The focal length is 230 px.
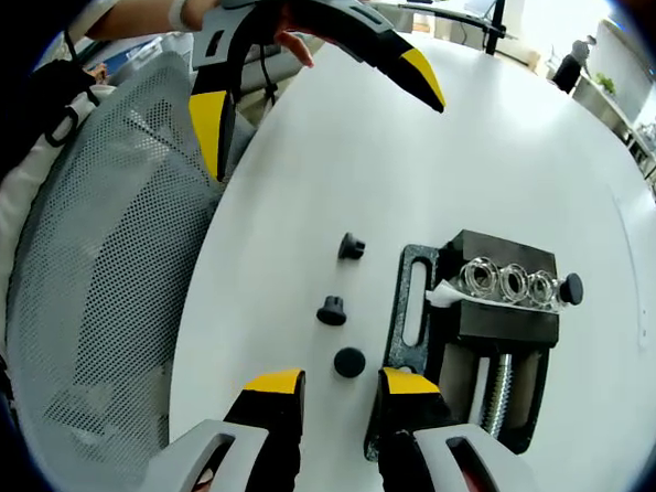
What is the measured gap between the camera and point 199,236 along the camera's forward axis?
225 millimetres

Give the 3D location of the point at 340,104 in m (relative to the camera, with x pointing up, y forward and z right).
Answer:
(0.172, 0.246, 0.013)

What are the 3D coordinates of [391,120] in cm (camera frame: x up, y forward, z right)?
(13.9, 22.5, 6.9)

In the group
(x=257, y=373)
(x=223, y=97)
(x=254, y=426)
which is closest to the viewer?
(x=254, y=426)

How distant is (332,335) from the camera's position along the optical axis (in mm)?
145

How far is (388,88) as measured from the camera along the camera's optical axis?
257 millimetres

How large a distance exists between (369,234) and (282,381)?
4.65 inches

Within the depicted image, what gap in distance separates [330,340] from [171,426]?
0.551 feet

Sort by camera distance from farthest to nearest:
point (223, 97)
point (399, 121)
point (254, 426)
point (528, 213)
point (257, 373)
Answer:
point (399, 121)
point (528, 213)
point (257, 373)
point (223, 97)
point (254, 426)

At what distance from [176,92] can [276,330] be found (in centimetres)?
25.1

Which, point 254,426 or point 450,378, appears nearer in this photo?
point 254,426

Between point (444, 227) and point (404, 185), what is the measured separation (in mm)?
49

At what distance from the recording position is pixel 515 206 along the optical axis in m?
0.168

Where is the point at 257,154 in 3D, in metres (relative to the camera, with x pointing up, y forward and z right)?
(0.095, 0.223, -0.073)

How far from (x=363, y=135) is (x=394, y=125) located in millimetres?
39

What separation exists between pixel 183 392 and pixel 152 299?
91 mm

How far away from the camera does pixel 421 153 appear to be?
20.0 cm

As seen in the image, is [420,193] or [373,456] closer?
[373,456]

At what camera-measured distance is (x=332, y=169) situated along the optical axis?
0.660ft

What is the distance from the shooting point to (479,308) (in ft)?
0.325

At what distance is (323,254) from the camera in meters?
0.169

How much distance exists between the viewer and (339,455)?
10.9 centimetres

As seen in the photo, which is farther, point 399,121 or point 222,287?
point 399,121
